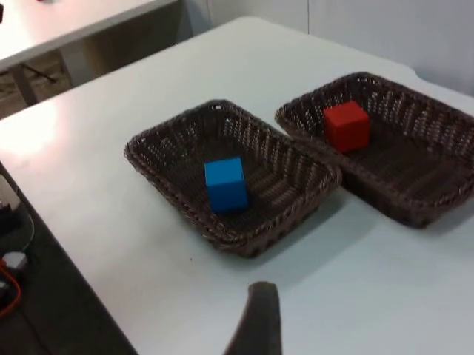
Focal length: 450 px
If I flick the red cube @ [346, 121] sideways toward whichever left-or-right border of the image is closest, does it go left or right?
right
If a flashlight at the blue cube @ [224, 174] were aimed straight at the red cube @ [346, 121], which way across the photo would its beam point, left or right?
right
